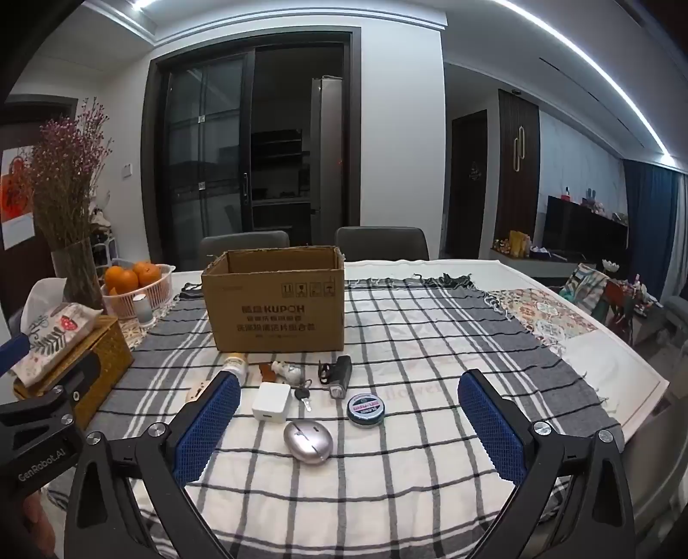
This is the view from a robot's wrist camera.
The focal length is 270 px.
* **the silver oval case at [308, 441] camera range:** 25cm.
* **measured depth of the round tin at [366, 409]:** 31cm.
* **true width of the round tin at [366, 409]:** 5cm.
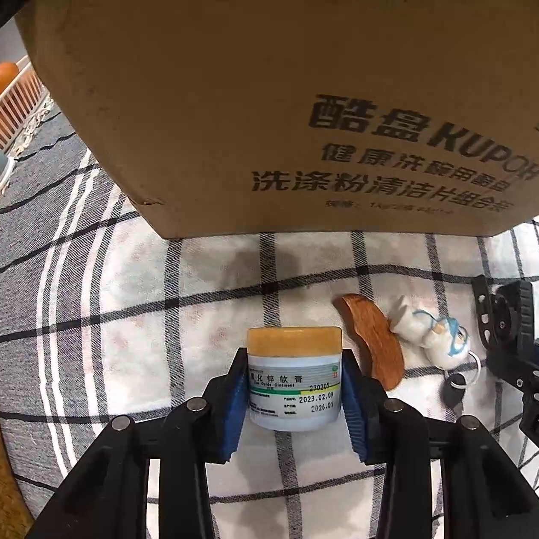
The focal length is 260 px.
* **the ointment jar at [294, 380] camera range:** 9cm.
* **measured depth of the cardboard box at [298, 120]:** 6cm.
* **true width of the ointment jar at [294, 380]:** 4cm.
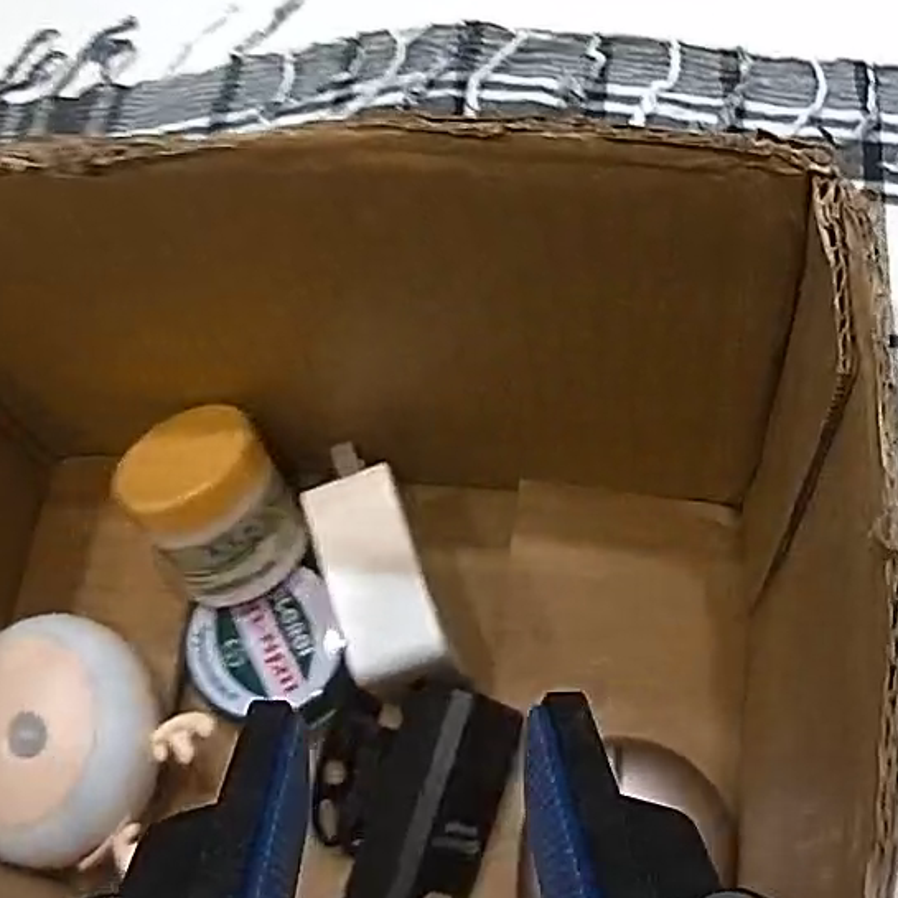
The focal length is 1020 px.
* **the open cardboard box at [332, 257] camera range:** 20cm.
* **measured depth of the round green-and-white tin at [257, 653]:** 27cm.
